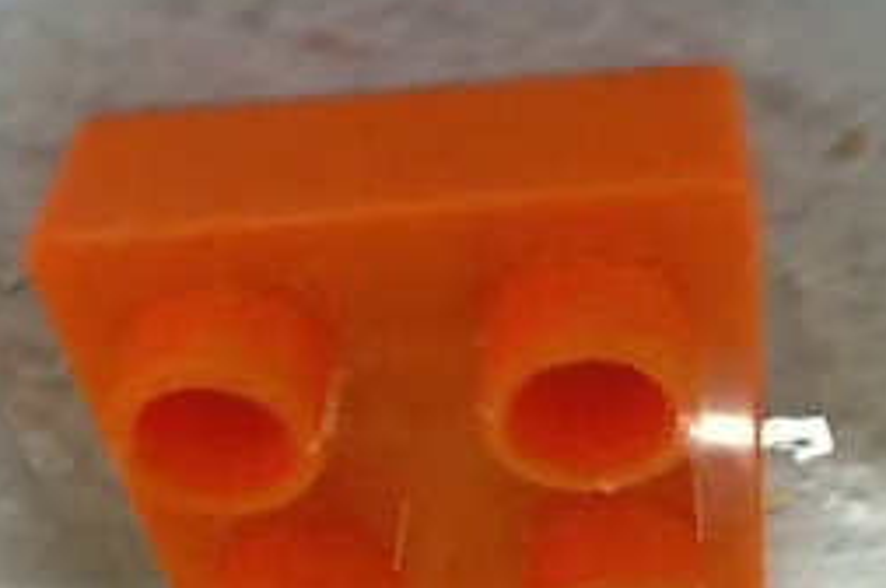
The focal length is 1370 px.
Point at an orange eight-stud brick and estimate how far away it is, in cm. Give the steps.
Pixel: (443, 498)
Edges: (158, 563), (761, 508)
Span in the image = sqrt((761 - 158)^2 + (563 - 508)^2) = 606 px
True span ≈ 3.1 cm
Depth = focal length * true span / span in the image = 1370 * 3.1 / 606 = 7.0 cm
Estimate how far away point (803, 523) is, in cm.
8.4
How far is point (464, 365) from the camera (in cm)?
6.4
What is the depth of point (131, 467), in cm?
6.2
